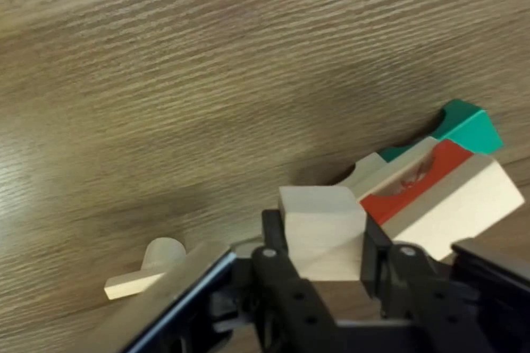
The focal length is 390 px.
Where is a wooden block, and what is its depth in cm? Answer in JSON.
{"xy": [323, 214], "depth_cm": 14.4}
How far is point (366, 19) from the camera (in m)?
0.23
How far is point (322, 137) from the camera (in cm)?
25.8
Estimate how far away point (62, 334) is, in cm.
32.1
